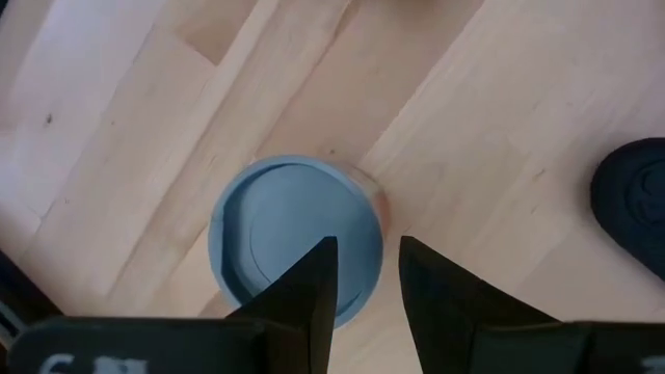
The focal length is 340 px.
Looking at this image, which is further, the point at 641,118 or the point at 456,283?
the point at 641,118

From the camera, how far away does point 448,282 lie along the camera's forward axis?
2.86 inches

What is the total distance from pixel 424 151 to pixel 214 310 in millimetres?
143

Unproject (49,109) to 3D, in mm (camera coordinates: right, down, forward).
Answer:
(-177, -50, 206)

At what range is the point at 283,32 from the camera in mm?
172

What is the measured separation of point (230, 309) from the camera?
0.614 ft

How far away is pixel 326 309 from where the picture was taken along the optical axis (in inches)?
2.98

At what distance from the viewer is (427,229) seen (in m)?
0.162

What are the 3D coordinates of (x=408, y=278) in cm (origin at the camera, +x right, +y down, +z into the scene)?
(2.0, 2.4, 9.3)

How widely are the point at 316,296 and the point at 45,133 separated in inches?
9.21

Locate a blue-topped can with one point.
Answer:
[291, 234]

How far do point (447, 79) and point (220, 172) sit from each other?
0.125m

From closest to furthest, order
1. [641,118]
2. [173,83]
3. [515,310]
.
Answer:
[515,310], [641,118], [173,83]

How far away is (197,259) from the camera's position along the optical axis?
190 mm

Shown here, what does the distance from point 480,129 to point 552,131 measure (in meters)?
0.030

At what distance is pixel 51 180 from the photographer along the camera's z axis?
0.684ft

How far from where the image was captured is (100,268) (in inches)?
8.05

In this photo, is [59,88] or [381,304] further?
[59,88]
